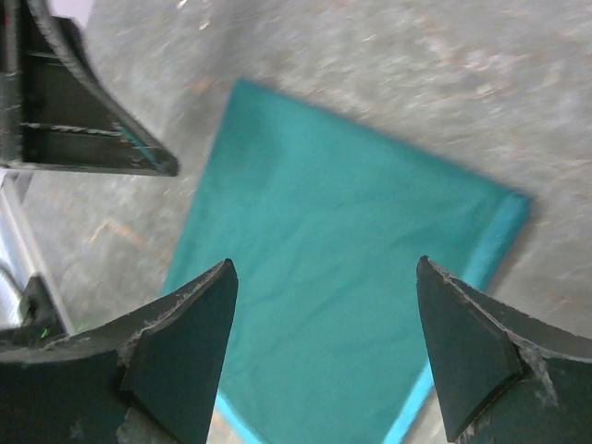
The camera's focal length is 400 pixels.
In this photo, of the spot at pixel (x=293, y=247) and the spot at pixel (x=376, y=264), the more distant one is the spot at pixel (x=293, y=247).
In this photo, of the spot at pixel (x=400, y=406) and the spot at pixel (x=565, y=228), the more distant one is the spot at pixel (x=400, y=406).
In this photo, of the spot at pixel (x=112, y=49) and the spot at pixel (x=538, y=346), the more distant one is the spot at pixel (x=112, y=49).
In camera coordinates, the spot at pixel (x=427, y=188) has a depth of 22.5 centimeters.
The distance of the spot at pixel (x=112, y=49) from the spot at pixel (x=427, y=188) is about 42.3 centimeters.
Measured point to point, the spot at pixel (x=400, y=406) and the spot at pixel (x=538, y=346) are 18.1 centimeters apart.
